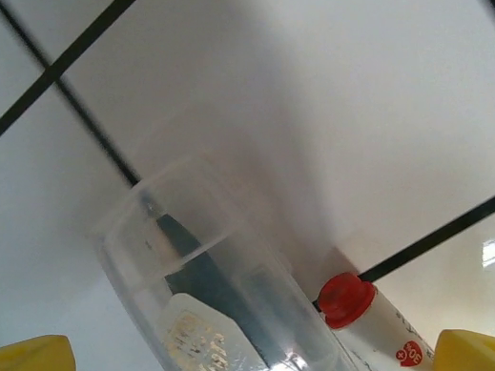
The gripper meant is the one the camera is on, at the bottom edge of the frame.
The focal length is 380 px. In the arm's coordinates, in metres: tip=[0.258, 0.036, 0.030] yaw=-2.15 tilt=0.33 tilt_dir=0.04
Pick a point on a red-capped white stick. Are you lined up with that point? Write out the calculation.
Red-capped white stick: at (372, 320)
Spot straight below the gripper: (255, 341)
Gap right in the image ≈ 0.030 m
Gap up in the image ≈ 0.004 m
Image right, in the arm's axes = (cos(yaw), sin(yaw)) = (cos(-2.15), sin(-2.15)) = (-0.547, -0.837)
Image up, in the arm's axes = (-sin(yaw), cos(yaw)) = (0.837, -0.547)
Move = gap right × image right + gap up × image up = 0.030 × (-0.547, -0.837) + 0.004 × (0.837, -0.547) = (-0.013, -0.027) m
New position = tip + move = (0.258, 0.036) + (-0.013, -0.027) = (0.245, 0.009) m
Length of the move = √((-0.013)² + (-0.027)²) = 0.030 m
Lined up (within 0.02 m)? 0.030 ≥ 0.02, so no
